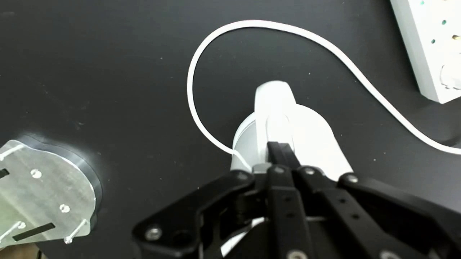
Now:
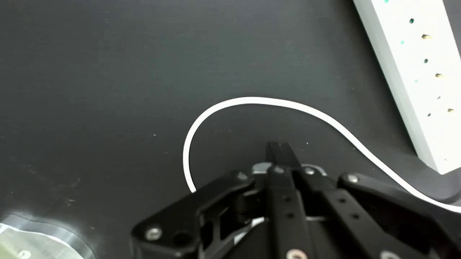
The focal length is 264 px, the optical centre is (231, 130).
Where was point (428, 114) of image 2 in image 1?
[432, 41]
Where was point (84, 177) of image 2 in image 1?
[93, 100]
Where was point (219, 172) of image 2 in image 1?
[222, 101]
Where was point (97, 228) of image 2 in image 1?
[103, 154]
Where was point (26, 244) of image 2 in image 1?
[38, 163]
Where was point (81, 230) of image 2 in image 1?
[89, 155]
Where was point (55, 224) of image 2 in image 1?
[65, 148]
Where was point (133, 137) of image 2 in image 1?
[140, 60]
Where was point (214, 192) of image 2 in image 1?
on the gripper
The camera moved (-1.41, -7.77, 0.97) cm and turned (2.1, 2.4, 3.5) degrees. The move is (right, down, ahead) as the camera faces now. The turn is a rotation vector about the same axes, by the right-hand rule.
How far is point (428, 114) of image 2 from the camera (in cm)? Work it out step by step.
In image 1: (432, 41)
Lens distortion: small
Corrected for the turn = (432, 41) rotated by (-2.1, -2.4, -3.5) degrees = (408, 43)
Disparity in y = 43 − 114 = -71 px
Pixels from centre = 43 − 130 = -87 px
Depth = (focal length × move down − pixels from centre × move ahead) ÷ disparity = (264 × (-7.77) − (-87) × 0.97) ÷ (-71) = (-2051.28 − (-84.39)) ÷ (-71) = -1966.89 ÷ (-71) = 27.7 cm
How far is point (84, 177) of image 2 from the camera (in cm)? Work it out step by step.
In image 1: (93, 100)
Lens distortion: small
Corrected for the turn = (93, 100) rotated by (-2.1, -2.4, -3.5) degrees = (78, 118)
Disparity in y = 118 − 177 = -59 px
Pixels from centre = 118 − 130 = -12 px
Depth = (focal length × move down − pixels from centre × move ahead) ÷ disparity = (264 × (-7.77) − (-12) × 0.97) ÷ (-59) = (-2051.28 − (-11.64)) ÷ (-59) = -2039.64 ÷ (-59) = 34.6 cm
